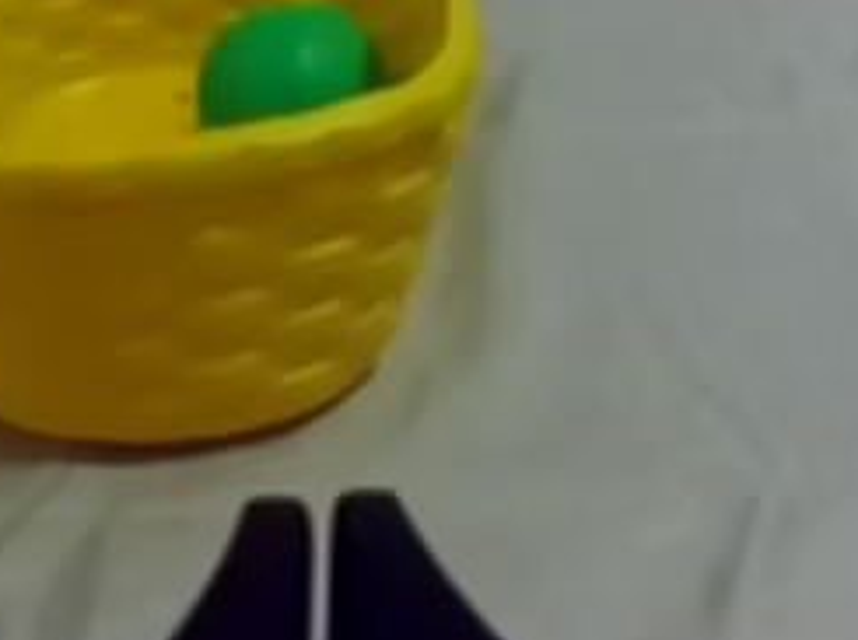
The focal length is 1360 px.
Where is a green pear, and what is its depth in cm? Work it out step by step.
Pixel: (285, 61)
Edge pixels: (199, 75), (371, 44)
Apparent size = sqrt((371 - 199)**2 + (75 - 44)**2) = 175 px
True size ~ 5.9 cm
Distance from the camera = focal length * true size / apparent size = 1360 * 5.9 / 175 = 45.9 cm
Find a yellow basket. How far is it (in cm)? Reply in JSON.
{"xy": [120, 232], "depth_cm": 32.1}
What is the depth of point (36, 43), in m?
0.522
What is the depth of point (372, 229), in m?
0.347
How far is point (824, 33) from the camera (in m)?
0.547
